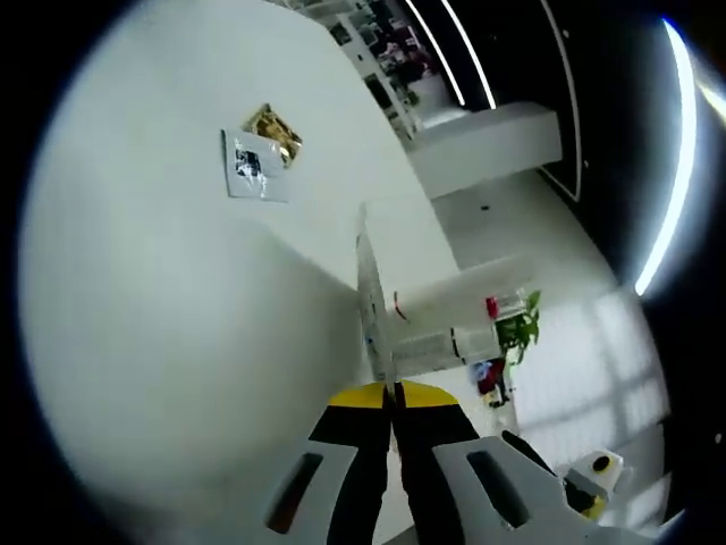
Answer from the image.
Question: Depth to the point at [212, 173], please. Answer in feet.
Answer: 0.4 ft

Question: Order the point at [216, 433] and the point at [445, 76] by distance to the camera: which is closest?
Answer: the point at [216, 433]

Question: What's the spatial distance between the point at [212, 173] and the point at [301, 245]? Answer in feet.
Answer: 0.3 ft

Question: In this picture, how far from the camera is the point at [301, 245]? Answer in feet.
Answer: 0.6 ft

